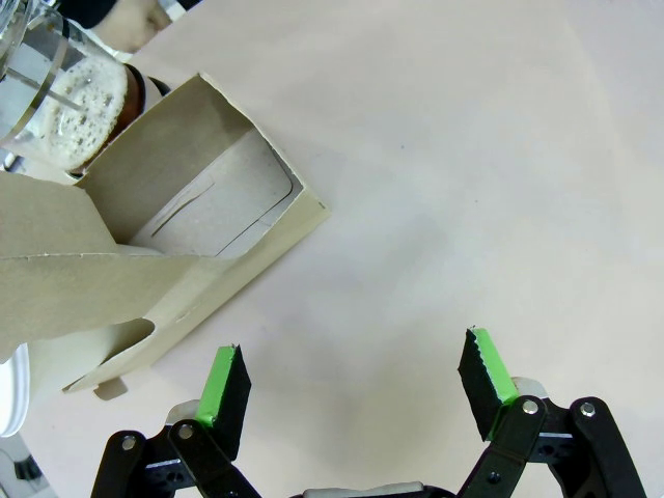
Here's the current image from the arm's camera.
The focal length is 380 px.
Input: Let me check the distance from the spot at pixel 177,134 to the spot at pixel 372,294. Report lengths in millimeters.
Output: Approximately 156mm.
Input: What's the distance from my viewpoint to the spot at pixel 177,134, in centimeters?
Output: Approximately 20.5cm.
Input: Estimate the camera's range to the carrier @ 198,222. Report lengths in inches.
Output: Approximately 10.1in.
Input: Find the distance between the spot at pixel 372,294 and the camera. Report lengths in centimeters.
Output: Approximately 23.7cm.
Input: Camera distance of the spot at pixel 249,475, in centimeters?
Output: Approximately 24.2cm.
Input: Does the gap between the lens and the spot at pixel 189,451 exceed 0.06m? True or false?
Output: True.
